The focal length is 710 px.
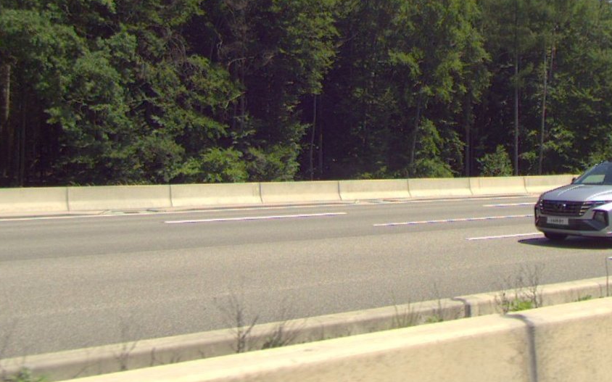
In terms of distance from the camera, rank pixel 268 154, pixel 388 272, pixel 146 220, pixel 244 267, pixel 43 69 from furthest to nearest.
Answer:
pixel 268 154 > pixel 43 69 > pixel 146 220 > pixel 244 267 > pixel 388 272

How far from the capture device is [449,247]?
13.0m

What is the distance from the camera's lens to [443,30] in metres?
60.5

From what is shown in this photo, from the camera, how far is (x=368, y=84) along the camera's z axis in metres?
62.8

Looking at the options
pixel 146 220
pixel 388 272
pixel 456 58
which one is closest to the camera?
pixel 388 272

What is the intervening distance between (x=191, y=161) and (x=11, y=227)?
32.1 metres

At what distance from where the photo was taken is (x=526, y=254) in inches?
479

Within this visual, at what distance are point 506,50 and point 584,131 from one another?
1209cm

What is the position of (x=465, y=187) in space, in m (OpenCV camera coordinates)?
(7.13, -0.17, 31.95)

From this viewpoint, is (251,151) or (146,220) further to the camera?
(251,151)

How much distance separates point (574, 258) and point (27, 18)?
97.1 feet

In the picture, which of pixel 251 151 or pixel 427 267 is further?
pixel 251 151

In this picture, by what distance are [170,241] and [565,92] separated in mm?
70339

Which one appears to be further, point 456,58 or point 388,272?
point 456,58

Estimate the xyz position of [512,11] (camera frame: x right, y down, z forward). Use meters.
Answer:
(20.57, -17.16, 70.06)

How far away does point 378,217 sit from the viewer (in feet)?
63.3

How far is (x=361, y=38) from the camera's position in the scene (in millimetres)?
66846

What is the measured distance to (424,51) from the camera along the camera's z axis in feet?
203

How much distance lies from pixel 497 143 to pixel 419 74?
38.0 feet

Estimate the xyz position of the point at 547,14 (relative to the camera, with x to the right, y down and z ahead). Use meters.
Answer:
(25.23, -17.75, 73.50)

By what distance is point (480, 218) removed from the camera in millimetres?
18590

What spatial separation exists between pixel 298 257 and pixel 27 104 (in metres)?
44.7

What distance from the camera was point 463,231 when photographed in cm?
1551
